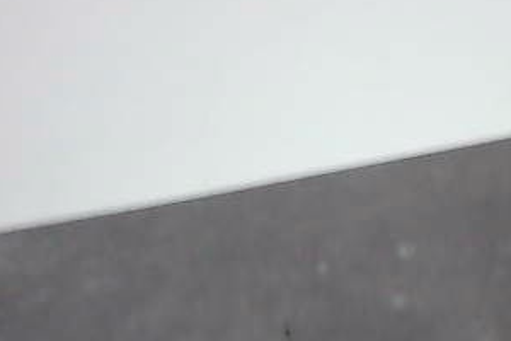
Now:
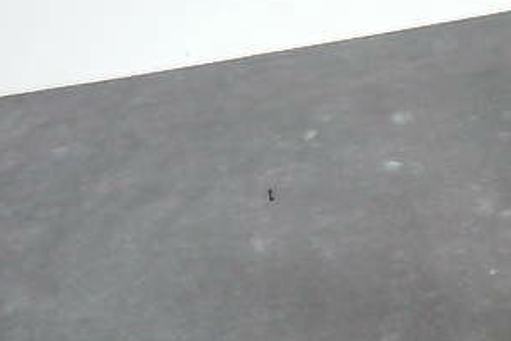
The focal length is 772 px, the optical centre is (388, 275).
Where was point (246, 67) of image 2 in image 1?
[260, 195]
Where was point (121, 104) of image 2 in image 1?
[146, 234]
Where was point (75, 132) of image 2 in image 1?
[104, 263]
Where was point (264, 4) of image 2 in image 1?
[277, 138]
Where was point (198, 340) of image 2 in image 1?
out of view
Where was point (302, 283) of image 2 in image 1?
out of view
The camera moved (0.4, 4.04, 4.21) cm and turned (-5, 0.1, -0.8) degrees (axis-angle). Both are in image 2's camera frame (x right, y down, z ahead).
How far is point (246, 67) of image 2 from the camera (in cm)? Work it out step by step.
Match in image 1: (260, 195)
Lens distortion: small
With the camera's turn undone = (260, 195) rotated by (5, -0.1, 0.8) degrees = (259, 124)
Disparity in y = 124 - 67 = 57 px
Pixels from centre = 124 - 275 = -151 px
Depth = (focal length * move down - pixels from centre * move ahead) / disparity = (772 * 4.04 - (-151) * 4.21) / 57 = (3118.88 - (-635.71)) / 57 = 3754.59 / 57 = 65.9 cm
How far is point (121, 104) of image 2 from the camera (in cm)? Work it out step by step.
Match in image 1: (146, 234)
Lens distortion: small
With the camera's turn undone = (146, 234) rotated by (5, -0.1, 0.8) degrees = (143, 162)
Disparity in y = 162 - 104 = 58 px
Pixels from centre = 162 - 275 = -113 px
Depth = (focal length * move down - pixels from centre * move ahead) / disparity = (772 * 4.04 - (-113) * 4.21) / 58 = (3118.88 - (-475.73)) / 58 = 3594.61 / 58 = 62.0 cm
